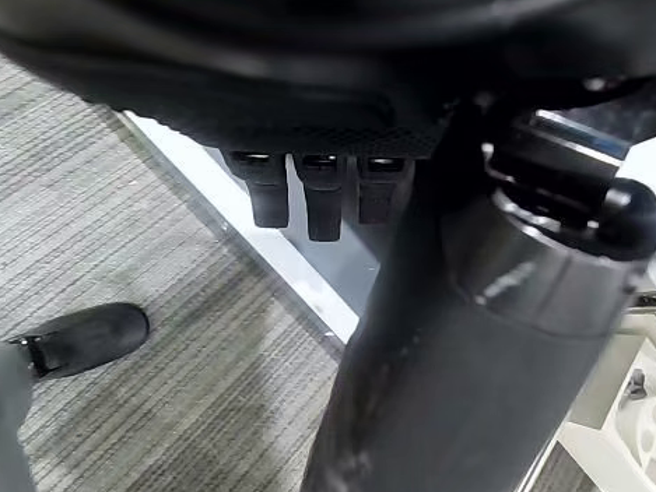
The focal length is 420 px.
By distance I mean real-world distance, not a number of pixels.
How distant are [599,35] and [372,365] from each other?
71 millimetres

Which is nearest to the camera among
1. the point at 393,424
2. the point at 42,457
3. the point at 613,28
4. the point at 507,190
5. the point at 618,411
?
the point at 613,28

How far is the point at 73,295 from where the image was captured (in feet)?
1.818

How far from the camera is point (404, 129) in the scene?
6.8 cm

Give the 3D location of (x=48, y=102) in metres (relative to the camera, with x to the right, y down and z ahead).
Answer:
(-0.348, -0.181, 0.567)

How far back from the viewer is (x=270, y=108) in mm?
62

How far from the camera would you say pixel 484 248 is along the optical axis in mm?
66

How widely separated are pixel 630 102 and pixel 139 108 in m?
0.072

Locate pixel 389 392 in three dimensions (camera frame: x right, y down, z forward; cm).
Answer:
(1.3, 3.0, 8.7)

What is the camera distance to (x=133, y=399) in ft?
1.840

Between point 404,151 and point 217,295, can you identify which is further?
point 217,295

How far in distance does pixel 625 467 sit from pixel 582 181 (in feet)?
2.631

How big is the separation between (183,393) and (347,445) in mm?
531

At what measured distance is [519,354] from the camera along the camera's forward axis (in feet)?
0.228

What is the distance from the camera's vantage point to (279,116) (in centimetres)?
6.5

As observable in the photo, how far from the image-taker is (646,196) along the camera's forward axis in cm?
7.4

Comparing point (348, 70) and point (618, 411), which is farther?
point (618, 411)

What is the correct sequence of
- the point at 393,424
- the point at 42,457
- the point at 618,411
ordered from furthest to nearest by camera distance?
the point at 618,411 > the point at 42,457 > the point at 393,424

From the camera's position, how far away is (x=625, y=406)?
0.618 meters

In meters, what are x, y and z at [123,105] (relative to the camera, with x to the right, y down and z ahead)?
(-0.029, -0.020, 0.064)

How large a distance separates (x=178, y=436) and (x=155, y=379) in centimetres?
7.8

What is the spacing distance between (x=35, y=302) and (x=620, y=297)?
621 mm

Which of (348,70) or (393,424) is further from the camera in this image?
(393,424)
